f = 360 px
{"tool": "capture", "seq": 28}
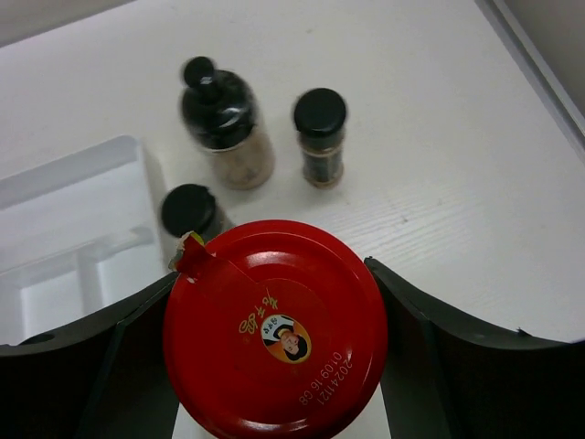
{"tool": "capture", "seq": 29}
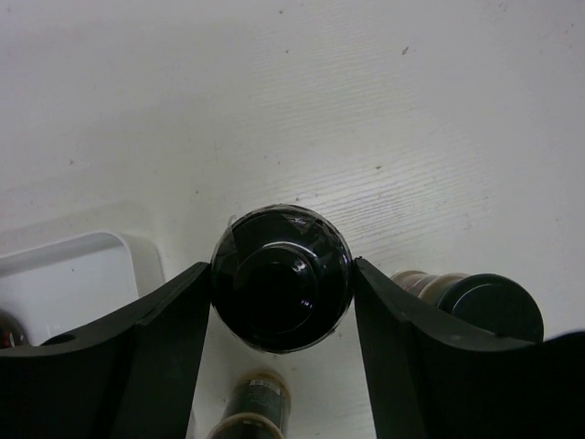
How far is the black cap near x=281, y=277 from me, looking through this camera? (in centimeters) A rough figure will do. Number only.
12
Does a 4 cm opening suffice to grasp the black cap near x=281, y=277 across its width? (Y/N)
N.
